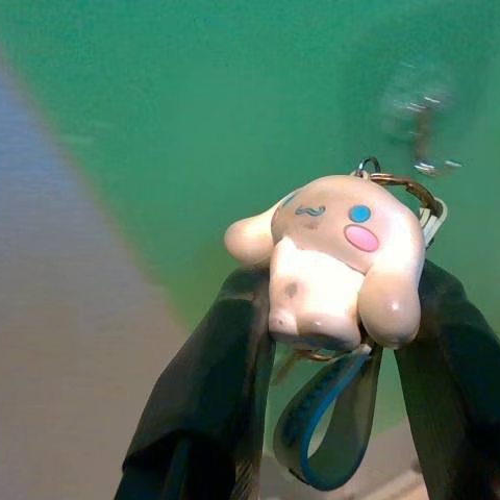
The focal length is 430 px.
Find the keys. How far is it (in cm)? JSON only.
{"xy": [330, 260], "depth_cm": 8.4}
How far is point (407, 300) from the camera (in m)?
0.075
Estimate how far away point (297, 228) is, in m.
0.086
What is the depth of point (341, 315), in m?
0.079
